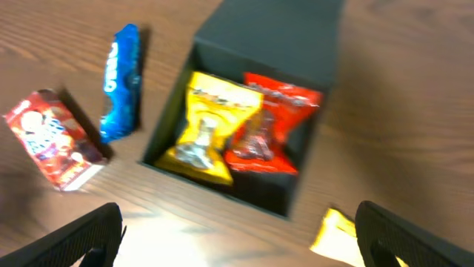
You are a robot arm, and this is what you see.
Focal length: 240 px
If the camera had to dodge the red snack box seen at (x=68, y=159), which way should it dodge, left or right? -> right
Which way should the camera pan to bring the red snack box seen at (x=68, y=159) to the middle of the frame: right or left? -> left
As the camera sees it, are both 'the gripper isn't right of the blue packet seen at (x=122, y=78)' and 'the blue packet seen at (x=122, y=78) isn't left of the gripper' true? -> no
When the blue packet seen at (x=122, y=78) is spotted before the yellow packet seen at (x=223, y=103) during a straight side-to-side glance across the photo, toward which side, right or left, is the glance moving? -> right
